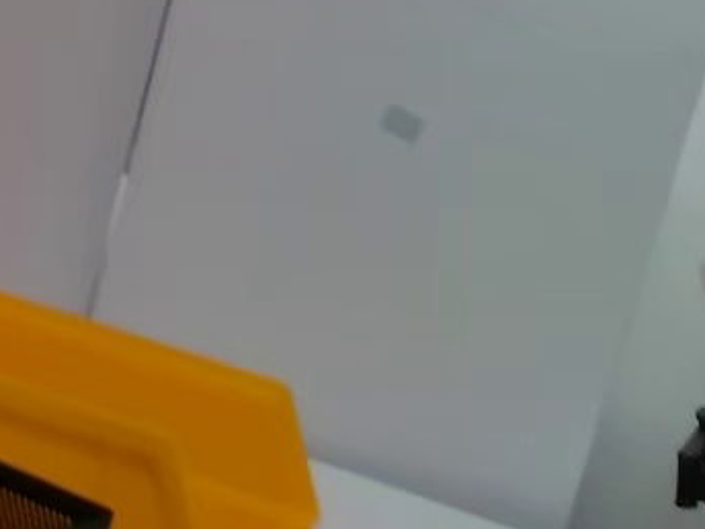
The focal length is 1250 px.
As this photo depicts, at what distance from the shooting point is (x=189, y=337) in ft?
3.22

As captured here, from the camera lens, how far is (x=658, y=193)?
0.88 metres

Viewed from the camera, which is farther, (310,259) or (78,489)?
(310,259)

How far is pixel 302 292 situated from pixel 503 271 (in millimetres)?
155

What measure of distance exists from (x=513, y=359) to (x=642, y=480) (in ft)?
6.71

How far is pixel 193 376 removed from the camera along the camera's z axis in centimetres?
62.6

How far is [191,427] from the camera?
0.63 m

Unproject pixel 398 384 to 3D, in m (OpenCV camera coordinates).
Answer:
(0.035, 0.090, 0.938)

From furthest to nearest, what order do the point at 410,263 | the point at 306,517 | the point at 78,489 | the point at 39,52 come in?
1. the point at 410,263
2. the point at 39,52
3. the point at 306,517
4. the point at 78,489

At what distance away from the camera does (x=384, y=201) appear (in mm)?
932

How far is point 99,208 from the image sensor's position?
3.147 feet

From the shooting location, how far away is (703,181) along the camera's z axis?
2699 millimetres

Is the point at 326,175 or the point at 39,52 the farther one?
the point at 326,175

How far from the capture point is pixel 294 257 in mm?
953

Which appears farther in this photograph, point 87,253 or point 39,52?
point 87,253

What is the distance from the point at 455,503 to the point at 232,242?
0.26 metres

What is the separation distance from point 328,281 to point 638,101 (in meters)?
0.27

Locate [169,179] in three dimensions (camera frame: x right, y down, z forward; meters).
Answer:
(-0.140, -0.065, 0.974)

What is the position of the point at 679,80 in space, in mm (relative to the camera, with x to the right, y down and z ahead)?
(231, -130, 871)

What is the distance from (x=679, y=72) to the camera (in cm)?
87.1

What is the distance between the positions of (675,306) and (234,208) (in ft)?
6.54

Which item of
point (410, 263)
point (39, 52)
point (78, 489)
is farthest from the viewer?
point (410, 263)

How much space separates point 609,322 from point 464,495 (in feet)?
0.56
